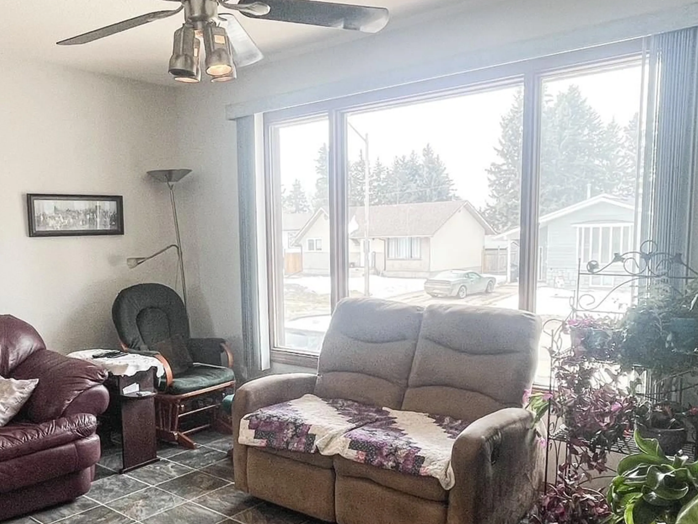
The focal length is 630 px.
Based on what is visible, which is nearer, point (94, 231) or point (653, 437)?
point (653, 437)

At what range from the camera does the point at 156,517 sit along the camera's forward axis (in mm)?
3036

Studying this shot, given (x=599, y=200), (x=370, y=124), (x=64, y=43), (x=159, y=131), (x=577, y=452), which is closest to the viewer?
(x=64, y=43)

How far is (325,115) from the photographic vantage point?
4432mm

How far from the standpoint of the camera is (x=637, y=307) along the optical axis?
2.76 metres

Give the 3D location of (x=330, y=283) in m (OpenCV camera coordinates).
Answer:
(-0.14, 0.16, 4.43)

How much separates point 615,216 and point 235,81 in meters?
2.73

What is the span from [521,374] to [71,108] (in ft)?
11.6

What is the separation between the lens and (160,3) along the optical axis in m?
3.35

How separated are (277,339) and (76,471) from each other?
1.87m

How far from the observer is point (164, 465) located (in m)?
3.80

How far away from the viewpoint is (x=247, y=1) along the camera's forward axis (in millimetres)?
2279

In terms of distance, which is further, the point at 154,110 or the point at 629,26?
the point at 154,110

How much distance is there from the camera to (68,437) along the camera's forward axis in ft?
10.2

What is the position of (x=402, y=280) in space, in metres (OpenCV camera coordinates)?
(0.33, 0.13, 4.13)

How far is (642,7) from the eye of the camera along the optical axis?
3.19m

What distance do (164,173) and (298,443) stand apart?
2.58 metres

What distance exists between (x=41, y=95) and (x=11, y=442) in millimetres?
2485

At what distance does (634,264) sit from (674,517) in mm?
2172

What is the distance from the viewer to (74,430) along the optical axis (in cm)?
315

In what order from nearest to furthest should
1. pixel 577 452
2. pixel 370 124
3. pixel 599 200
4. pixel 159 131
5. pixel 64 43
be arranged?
1. pixel 64 43
2. pixel 577 452
3. pixel 599 200
4. pixel 370 124
5. pixel 159 131

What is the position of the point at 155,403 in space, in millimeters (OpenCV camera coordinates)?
(-1325, 969, 4115)

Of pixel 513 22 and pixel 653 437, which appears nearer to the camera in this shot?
pixel 653 437
